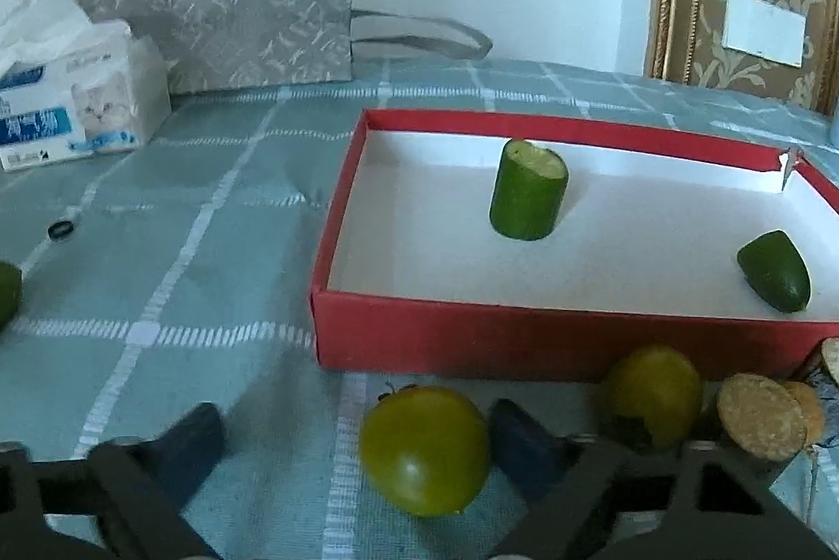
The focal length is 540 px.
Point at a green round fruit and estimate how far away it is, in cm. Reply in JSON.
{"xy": [422, 446], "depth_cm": 12.7}
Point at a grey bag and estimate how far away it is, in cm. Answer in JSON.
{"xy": [227, 23], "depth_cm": 43.7}
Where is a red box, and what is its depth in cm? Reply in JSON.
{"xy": [362, 329], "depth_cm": 17.1}
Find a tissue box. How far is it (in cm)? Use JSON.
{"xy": [93, 101], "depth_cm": 33.8}
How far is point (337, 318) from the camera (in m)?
0.170
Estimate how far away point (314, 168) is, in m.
0.323
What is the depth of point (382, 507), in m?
0.141
